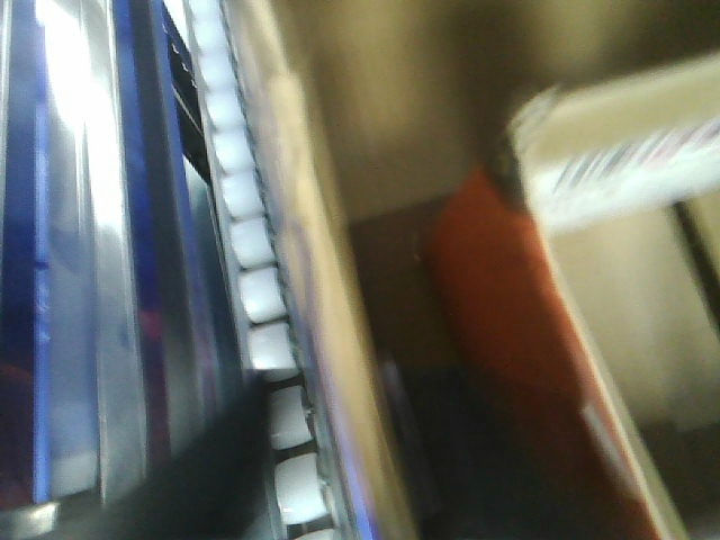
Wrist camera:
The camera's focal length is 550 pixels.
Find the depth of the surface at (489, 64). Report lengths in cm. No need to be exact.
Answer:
29 centimetres
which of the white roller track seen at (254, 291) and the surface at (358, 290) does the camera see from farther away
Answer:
the white roller track seen at (254, 291)
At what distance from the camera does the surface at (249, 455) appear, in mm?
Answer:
87 millimetres
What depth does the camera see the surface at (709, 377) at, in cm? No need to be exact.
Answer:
24 centimetres
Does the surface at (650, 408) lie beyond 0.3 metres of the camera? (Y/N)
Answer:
N
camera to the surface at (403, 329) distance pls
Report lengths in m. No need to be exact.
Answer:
0.25 metres
